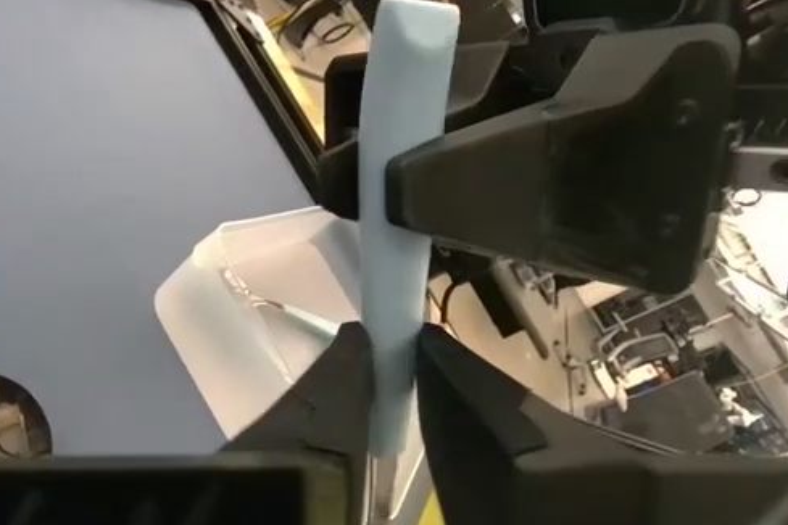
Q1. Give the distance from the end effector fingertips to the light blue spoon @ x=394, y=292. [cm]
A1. 1.7

